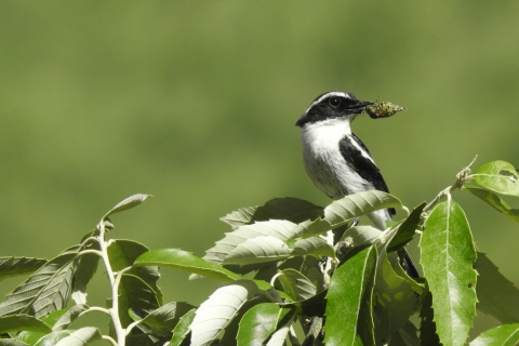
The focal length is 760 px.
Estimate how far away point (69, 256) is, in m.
0.311
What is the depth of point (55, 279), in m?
0.312
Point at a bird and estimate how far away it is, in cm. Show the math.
Pixel: (343, 154)
Edges: (315, 100), (414, 277)
Span in the image = sqrt((414 - 315)**2 + (277 - 100)**2) = 203 px
Real span ~ 13.0 cm
Depth = focal length * real span / span in the image = 760 * 13.0 / 203 = 48.7 cm
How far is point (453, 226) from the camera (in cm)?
26.8
